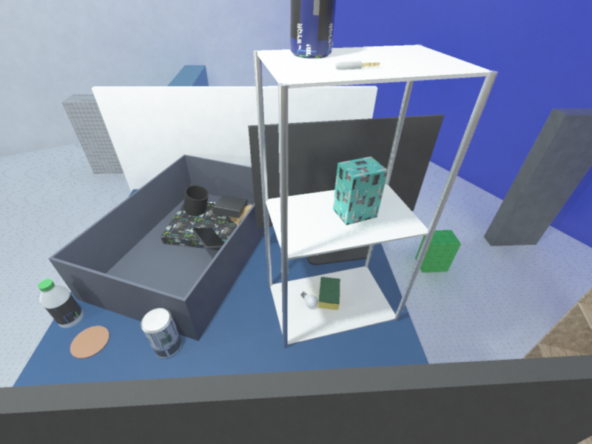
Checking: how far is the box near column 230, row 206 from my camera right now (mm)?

1080 millimetres

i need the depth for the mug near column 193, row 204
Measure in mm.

1094 millimetres

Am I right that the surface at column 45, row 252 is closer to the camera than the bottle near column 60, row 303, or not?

no

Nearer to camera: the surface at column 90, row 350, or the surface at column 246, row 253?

the surface at column 90, row 350

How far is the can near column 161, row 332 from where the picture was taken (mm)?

704 millimetres

